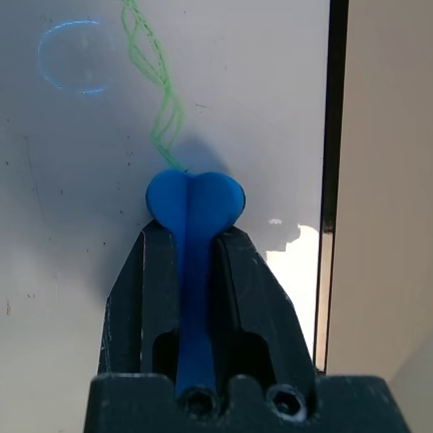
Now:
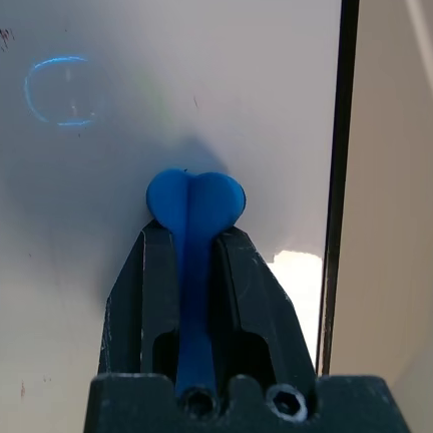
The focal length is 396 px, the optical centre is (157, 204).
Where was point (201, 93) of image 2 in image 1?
[187, 3]
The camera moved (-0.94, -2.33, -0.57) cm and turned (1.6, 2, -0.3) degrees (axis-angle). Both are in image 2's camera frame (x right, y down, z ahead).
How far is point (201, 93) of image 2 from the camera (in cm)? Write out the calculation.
In image 1: (187, 3)
Lens distortion: small
Without the rotation = (187, 3) rotated by (-1.6, -2, 0.3) degrees = (174, 17)
Shift in y = 17 − 93 = -76 px
Pixels from centre = 17 − 204 = -187 px
Depth = (focal length × move down − pixels from centre × move ahead) / shift = (396 × (-2.33) − (-187) × (-0.57)) / (-76) = (-922.68 − 106.59) / (-76) = -1029.27 / (-76) = 13.5 cm
